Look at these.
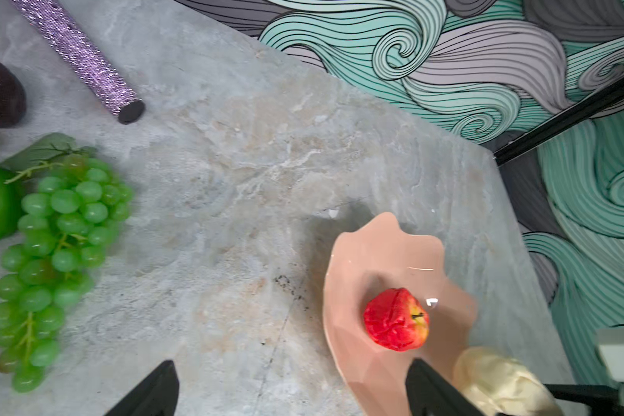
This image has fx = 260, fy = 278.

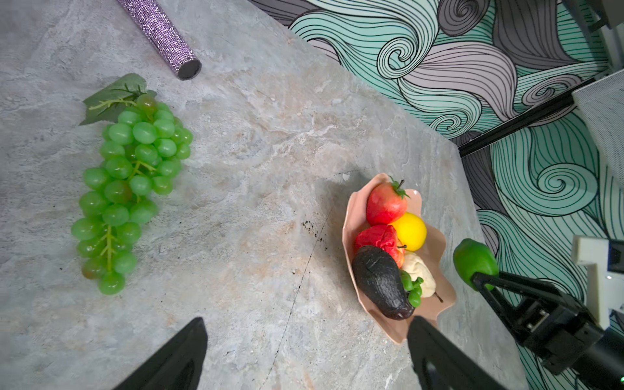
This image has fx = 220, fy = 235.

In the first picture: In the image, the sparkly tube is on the left.
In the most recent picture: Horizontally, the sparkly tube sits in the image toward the left.
